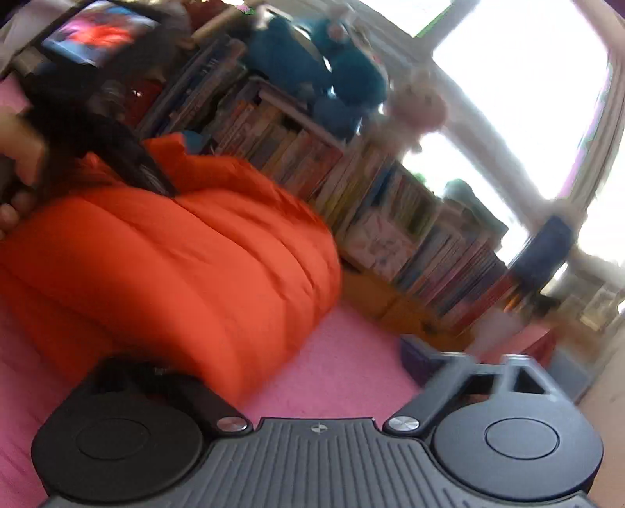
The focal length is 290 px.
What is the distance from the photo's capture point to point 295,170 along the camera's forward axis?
526mm

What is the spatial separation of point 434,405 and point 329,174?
0.54m

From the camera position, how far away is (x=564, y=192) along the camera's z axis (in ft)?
2.27

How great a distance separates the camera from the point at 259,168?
0.53 metres

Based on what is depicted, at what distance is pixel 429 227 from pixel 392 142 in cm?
19.5

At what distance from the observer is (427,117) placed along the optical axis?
1.795 ft

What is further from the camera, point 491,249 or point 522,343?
point 491,249

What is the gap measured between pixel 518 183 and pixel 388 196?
1.500ft

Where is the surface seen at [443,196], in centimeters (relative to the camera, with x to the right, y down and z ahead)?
(27.7, -16.3, 59.2)

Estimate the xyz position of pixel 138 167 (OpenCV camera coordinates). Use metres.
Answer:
(-0.128, -0.073, 0.169)

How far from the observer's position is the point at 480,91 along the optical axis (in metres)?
0.59

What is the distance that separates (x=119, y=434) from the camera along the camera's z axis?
0.04 metres

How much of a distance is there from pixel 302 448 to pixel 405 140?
1.985 ft

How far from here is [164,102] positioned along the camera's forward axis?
416mm

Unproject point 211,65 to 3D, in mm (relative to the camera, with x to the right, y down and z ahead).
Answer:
(-193, -371, 409)

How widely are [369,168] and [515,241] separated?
462 millimetres

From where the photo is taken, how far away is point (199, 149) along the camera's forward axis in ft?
1.48

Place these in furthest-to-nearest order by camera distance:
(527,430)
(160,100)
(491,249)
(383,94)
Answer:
(491,249) > (383,94) > (160,100) > (527,430)

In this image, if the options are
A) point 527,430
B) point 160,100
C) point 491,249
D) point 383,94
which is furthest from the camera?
point 491,249

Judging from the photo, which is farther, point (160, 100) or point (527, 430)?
point (160, 100)

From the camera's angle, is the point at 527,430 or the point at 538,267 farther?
the point at 538,267

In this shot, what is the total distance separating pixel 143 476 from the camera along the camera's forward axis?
0.04m

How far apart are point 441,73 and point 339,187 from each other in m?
0.43
